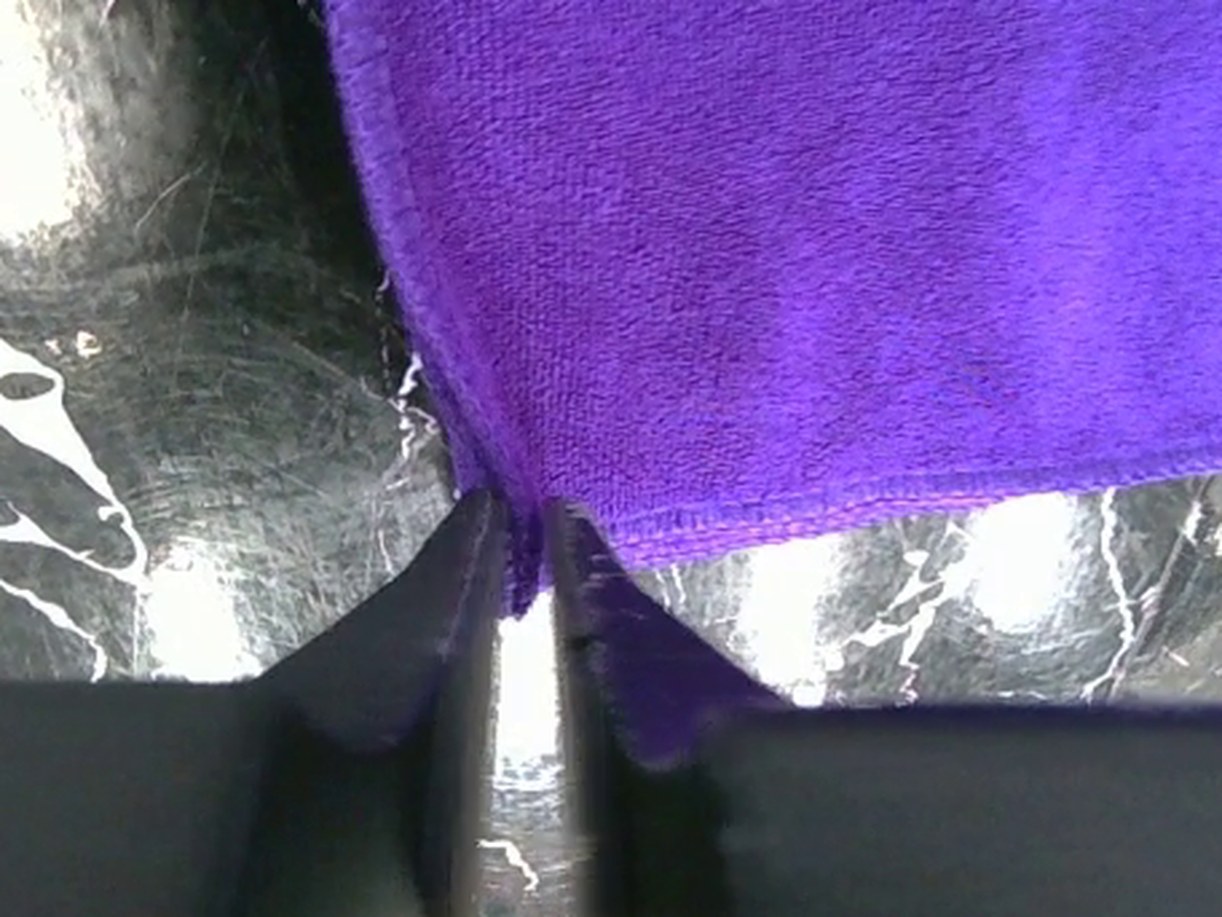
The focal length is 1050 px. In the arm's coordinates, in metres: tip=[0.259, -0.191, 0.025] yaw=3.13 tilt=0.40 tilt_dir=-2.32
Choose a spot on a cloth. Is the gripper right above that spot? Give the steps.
Cloth: pixel (869, 130)
Going straight down, the gripper lands at: (521, 517)
Gap right in the image ≈ 0.049 m
Gap up in the image ≈ 0.051 m
Image right, in the arm's axes = (cos(yaw), sin(yaw)) = (cos(3.13), sin(3.13)) = (-1.000, 0.012)
Image up, in the arm's axes = (-sin(yaw), cos(yaw)) = (-0.012, -1.000)
Move = gap right · image right + gap up · image up = 0.049 · (-1.000, 0.012) + 0.051 · (-0.012, -1.000) = (-0.050, -0.050) m
New position = tip + move = (0.259, -0.191) + (-0.050, -0.050) = (0.209, -0.241) m
Length of the move = √((-0.050)² + (-0.050)²) = 0.071 m
Lined up (within 0.02 m)? 0.071 ≥ 0.02, so no
